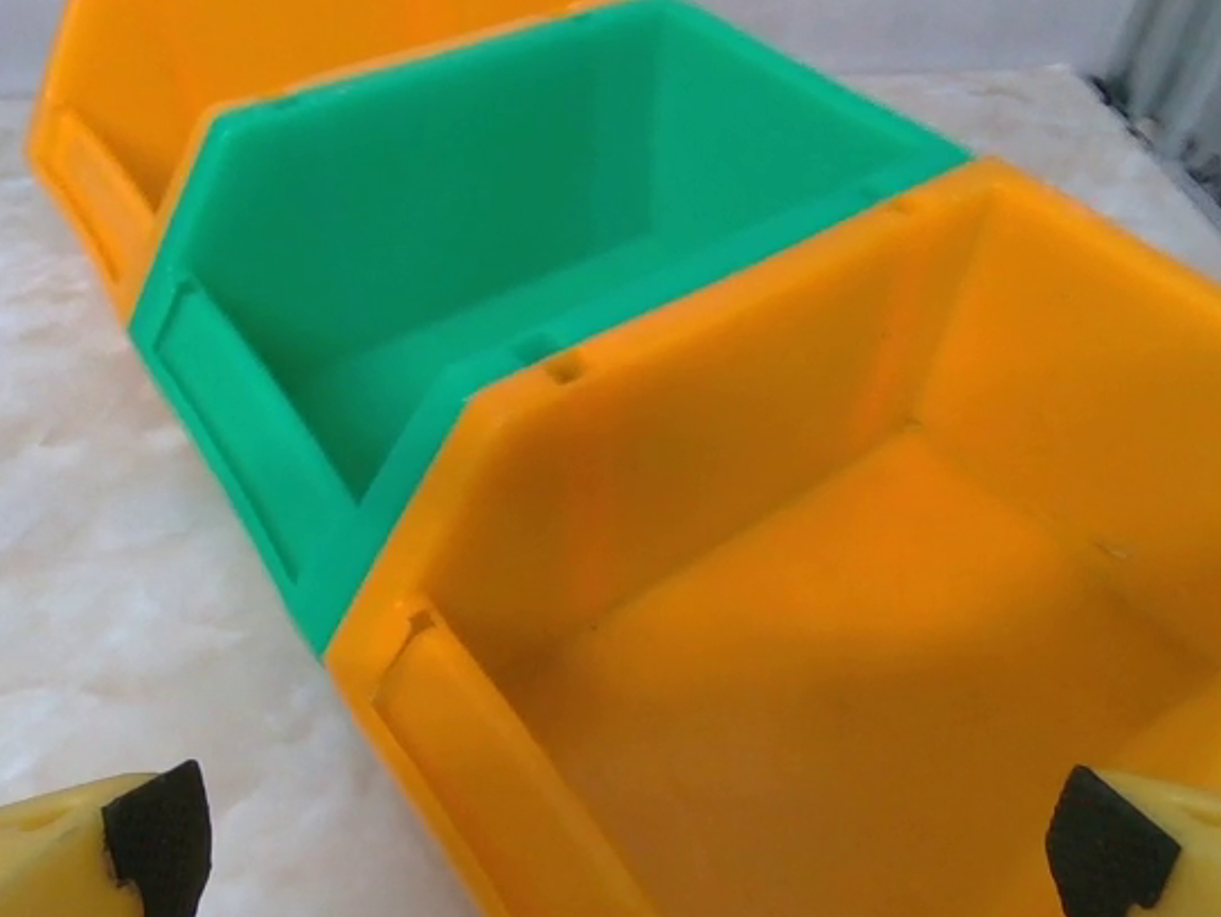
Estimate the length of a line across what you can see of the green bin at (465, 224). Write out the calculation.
True size: about 18.2 cm
Edge pixels: (196, 440), (734, 32)
Size in pixels = sqrt((734 - 196)^2 + (440 - 32)^2) = 675 px
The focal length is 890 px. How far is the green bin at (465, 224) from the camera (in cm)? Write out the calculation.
Distance = focal length * true size / size in pixels = 890 * 18.2 / 675 = 24.0 cm
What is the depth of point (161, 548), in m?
0.23
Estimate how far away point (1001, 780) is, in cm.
18.7
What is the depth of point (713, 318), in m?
0.17
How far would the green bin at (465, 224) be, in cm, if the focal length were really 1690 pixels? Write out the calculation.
Distance = focal length * true size / size in pixels = 1690 * 18.2 / 675 = 45.6 cm
